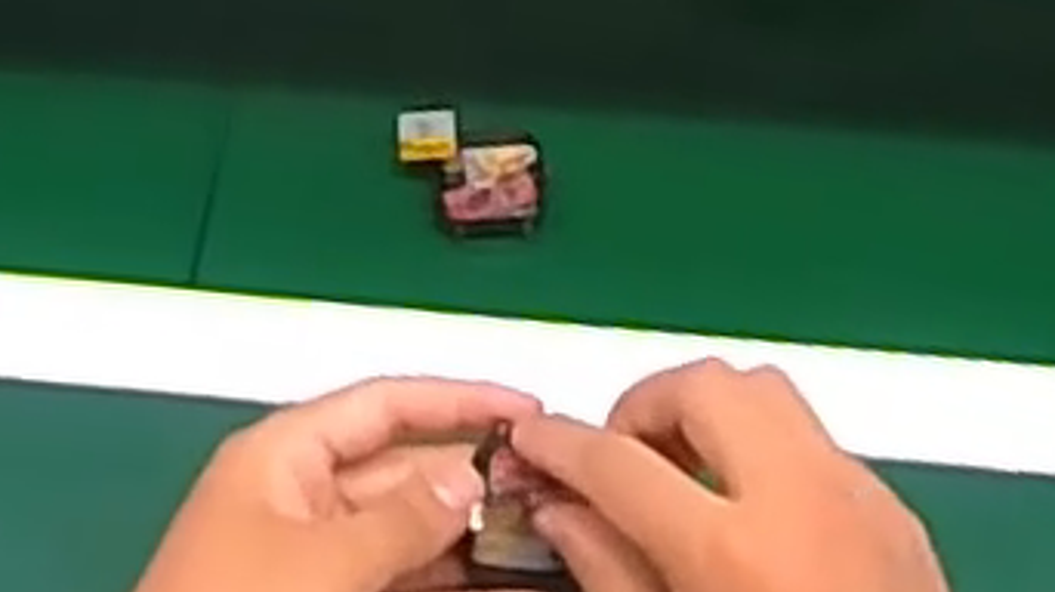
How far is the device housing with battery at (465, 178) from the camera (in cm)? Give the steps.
Endpoints: (396, 161), (543, 161)
True size: about 5.1 cm
Size in the image = 543 - 396 = 147 px
Focal length: about 1840 px
Depth = focal length * true size / size in the image = 1840 * 5.1 / 147 = 63.8 cm
